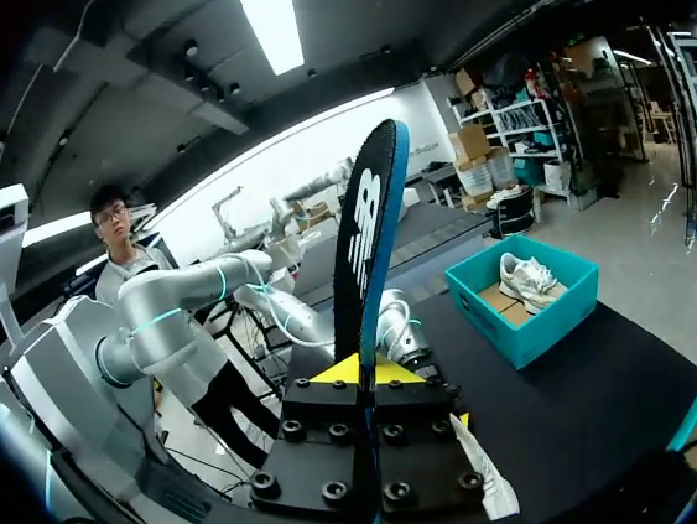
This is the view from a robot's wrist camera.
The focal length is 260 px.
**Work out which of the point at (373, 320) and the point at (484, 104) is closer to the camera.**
the point at (373, 320)

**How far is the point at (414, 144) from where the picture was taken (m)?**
4.36 m

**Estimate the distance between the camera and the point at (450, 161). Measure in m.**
4.47 m

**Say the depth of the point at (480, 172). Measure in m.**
2.43 m

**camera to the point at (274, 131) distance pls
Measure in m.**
4.19 m

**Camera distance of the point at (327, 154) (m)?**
4.38 m

